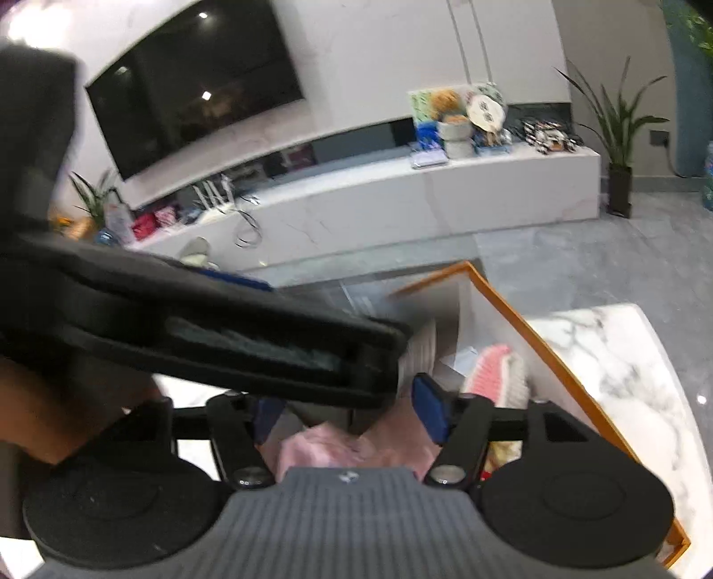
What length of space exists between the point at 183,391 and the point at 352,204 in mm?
1098

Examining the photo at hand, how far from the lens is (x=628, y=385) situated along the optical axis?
0.253 metres

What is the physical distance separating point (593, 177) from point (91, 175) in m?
2.890

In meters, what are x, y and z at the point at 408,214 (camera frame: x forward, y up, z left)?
(1.355, 0.358, -0.240)

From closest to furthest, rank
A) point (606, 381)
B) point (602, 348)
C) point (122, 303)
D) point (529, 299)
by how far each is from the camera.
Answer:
point (122, 303) < point (606, 381) < point (602, 348) < point (529, 299)

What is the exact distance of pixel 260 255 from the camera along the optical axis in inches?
62.79

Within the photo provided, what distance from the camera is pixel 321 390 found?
6.5 cm

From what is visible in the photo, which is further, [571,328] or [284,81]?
[284,81]

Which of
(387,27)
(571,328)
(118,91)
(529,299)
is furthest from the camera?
(118,91)

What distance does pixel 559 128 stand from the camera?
3.628ft

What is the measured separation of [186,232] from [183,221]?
0.200m

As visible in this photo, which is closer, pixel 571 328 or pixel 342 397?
pixel 342 397

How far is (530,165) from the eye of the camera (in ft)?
3.681

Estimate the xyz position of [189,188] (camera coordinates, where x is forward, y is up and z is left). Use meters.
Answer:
(1.699, 0.651, 0.932)

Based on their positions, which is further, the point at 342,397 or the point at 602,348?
the point at 602,348

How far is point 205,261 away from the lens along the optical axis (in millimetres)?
1515

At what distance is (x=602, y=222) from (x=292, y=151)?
1.497m

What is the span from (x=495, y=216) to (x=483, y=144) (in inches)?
12.47

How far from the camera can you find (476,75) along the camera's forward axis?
114.2cm

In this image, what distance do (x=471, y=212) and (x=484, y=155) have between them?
0.826ft

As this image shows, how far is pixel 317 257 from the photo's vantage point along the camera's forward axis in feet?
5.100

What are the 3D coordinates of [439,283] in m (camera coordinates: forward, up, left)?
(0.300, 0.016, -0.081)

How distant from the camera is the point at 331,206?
138.8 centimetres
